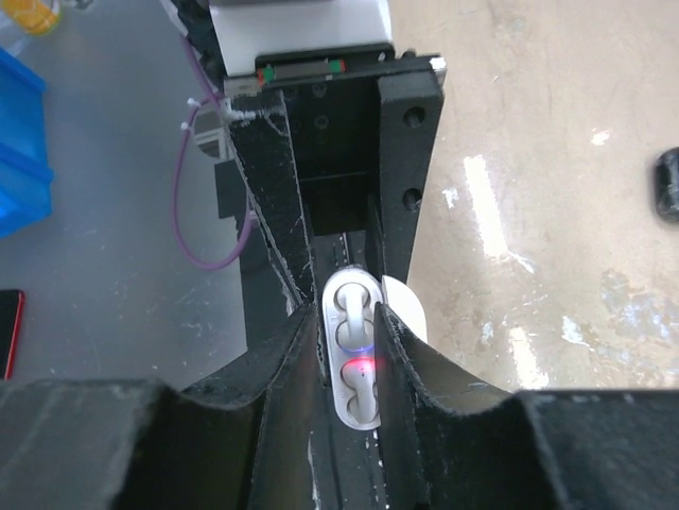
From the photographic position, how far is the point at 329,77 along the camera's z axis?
138 mm

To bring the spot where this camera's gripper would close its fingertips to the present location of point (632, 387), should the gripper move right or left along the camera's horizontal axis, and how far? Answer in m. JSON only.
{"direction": "right", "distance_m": 0.025}

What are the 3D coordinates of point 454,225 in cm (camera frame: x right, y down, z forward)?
(10.1, -3.4, 39.6)

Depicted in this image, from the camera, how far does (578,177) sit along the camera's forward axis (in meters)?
0.382

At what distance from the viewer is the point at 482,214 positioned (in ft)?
1.290

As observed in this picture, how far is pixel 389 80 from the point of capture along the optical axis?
0.139 m

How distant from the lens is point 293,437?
8.8 centimetres

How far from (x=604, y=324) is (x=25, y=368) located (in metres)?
0.580

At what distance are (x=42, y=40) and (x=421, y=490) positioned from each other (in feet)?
2.432

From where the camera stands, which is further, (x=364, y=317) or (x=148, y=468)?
(x=364, y=317)

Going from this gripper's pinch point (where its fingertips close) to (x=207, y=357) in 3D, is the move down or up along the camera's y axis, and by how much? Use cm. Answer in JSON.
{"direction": "down", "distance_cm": 7.6}

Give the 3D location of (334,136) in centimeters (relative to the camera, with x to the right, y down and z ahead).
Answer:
(-0.5, -4.8, 16.1)

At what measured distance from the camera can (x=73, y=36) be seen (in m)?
0.556

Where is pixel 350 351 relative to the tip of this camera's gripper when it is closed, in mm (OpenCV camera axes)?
(2, 17, 12)

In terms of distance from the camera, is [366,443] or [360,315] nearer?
[360,315]

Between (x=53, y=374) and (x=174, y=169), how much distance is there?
25.6 centimetres

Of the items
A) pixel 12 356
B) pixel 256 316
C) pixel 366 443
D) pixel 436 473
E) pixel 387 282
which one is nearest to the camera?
pixel 436 473

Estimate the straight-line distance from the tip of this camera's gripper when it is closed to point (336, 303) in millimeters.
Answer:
15

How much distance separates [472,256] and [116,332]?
1.221ft

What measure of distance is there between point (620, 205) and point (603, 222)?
0.022m

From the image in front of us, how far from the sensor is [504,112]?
0.413m

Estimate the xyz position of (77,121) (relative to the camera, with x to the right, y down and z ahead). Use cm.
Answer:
(-34.0, -17.6, 51.9)

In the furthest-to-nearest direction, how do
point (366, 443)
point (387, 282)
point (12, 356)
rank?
1. point (12, 356)
2. point (366, 443)
3. point (387, 282)

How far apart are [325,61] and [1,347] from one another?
20.10 inches

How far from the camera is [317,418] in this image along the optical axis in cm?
37.5

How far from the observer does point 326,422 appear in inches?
14.66

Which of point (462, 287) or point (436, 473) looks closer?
point (436, 473)
